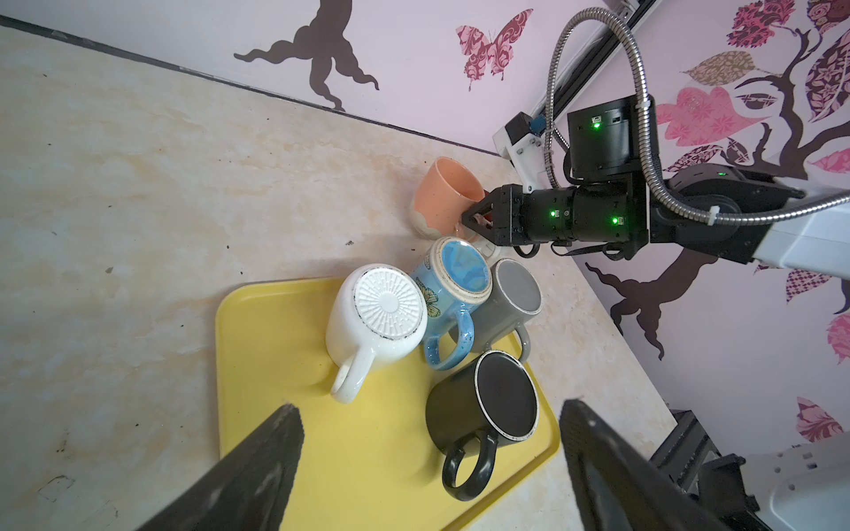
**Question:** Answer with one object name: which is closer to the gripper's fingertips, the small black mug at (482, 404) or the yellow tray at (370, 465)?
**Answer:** the small black mug

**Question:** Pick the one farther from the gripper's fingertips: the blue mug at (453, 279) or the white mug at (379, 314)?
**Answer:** the blue mug

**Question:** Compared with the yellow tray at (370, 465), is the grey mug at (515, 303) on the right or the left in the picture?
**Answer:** right

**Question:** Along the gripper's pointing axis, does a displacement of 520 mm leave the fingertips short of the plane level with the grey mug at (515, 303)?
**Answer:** no

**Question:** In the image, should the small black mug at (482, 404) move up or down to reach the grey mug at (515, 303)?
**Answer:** up

